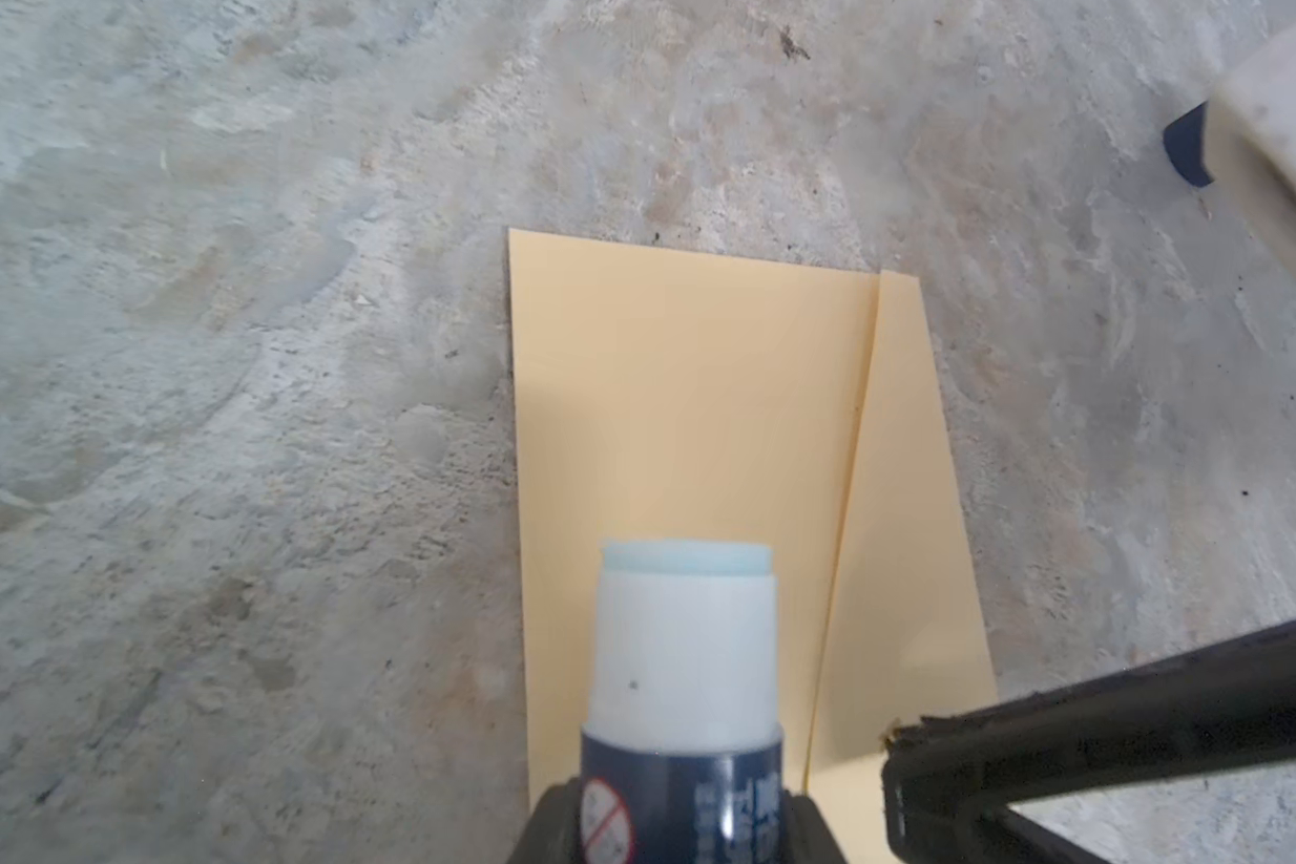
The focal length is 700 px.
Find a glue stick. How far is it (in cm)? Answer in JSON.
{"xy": [680, 755], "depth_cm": 7.8}
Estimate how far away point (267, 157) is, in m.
0.136
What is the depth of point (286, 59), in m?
0.143
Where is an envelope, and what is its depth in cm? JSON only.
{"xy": [729, 400], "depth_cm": 15.9}
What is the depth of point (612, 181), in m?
0.164
